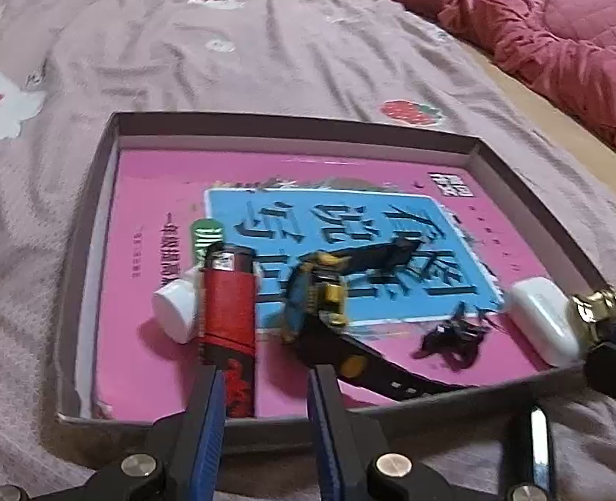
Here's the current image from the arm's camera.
Is it the case that pixel (420, 297) is closer to the camera than the black clip? Format: JSON
Answer: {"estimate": false}
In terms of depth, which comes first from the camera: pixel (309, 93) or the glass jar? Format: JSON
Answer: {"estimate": null}
So how far away from us is pixel (50, 122) in this picture in millimeters? Roughly is fine. Format: JSON
Answer: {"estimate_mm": 300}
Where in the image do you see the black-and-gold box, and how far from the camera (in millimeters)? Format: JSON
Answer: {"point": null, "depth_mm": null}
Point to the red lighter. Format: JSON
Answer: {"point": [229, 315]}
What's the z-distance of pixel (290, 224) from the camera in millimeters? Roughly is fine. Format: JSON
Answer: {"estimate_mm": 269}
How far away does the pink quilt at (606, 66) sit from the point where this was shot in millimeters? Roughly is fine. Format: JSON
Answer: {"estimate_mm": 643}
